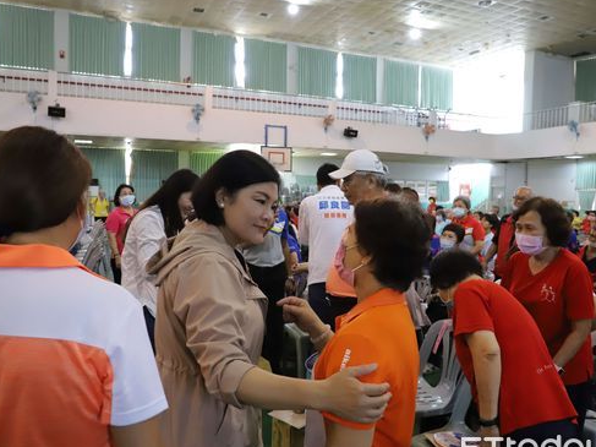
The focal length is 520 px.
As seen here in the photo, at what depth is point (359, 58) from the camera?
672 inches

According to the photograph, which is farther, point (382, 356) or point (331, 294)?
point (331, 294)

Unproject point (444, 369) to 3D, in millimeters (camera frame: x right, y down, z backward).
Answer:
(851, 844, -2987)

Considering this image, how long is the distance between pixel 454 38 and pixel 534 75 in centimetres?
320

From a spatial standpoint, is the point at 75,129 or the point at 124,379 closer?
the point at 124,379

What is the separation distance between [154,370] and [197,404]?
16.6 inches

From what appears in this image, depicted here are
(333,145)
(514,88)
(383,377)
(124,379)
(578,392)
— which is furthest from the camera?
(514,88)

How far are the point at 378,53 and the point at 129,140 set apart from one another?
8.86m

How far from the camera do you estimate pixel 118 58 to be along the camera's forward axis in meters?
14.4

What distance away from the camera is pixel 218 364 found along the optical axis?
1.08 m

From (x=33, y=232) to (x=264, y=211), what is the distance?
60cm

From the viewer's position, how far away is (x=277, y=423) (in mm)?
2540

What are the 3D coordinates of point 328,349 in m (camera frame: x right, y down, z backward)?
(0.07, 0.30, -1.23)

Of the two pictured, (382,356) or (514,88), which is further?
(514,88)

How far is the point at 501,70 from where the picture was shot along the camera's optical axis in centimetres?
1766

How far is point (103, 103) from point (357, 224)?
1115 centimetres

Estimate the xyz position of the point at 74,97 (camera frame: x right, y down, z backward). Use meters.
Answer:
(-4.70, -2.65, -11.18)

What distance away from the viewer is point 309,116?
13060 mm

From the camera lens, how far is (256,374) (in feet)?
3.48

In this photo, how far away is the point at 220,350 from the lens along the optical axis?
3.58 ft

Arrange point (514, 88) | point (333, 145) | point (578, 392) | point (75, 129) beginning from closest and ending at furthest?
point (578, 392) → point (75, 129) → point (333, 145) → point (514, 88)

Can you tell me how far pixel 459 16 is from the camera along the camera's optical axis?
13.5 meters

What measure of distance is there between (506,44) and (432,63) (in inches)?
105
